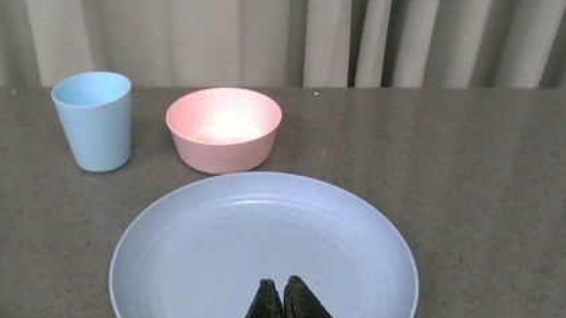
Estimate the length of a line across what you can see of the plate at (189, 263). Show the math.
True span: about 22.0 cm
Opposite edges: (111, 297), (411, 254)
Span in the image = sqrt((411 - 111)^2 + (297 - 254)^2) = 303 px
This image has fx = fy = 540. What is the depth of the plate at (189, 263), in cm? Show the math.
Distance from the camera = focal length * true span / span in the image = 540 * 22.0 / 303 = 39.2 cm
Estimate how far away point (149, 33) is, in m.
0.71
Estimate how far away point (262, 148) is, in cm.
53.1
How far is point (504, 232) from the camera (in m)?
0.47
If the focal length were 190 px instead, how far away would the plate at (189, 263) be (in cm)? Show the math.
Distance from the camera = focal length * true span / span in the image = 190 * 22.0 / 303 = 13.8 cm
